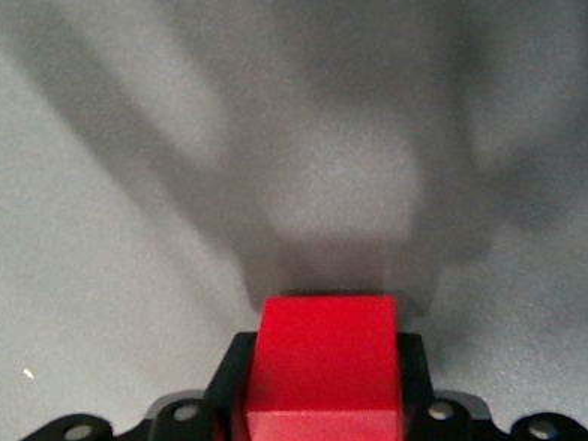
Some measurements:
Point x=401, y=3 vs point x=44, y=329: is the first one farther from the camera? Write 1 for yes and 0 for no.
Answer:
0
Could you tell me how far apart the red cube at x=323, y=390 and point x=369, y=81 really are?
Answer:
Close to 69 mm.
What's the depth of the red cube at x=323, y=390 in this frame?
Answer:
I'd estimate 133 mm.
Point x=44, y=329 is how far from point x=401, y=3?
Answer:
I'd say 142 mm.
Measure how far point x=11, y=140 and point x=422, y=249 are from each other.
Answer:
It's about 100 mm.
